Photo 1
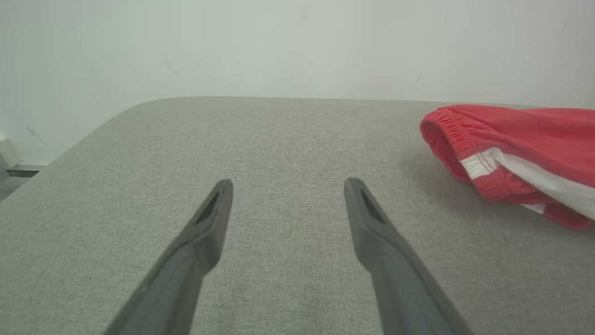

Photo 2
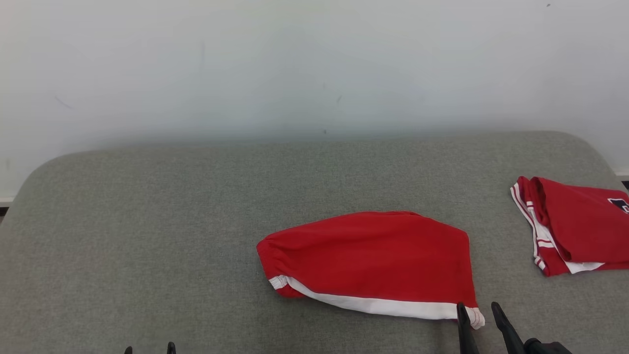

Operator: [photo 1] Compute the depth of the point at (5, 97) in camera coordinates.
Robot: Roughly 0.727m.
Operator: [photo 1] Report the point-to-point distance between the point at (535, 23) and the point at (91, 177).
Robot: About 0.883m.
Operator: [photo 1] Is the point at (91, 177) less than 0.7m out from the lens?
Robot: Yes.
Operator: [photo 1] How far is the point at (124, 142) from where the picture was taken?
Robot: Approximately 0.372m.
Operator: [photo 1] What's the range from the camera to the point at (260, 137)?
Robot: Its depth is about 0.365m.
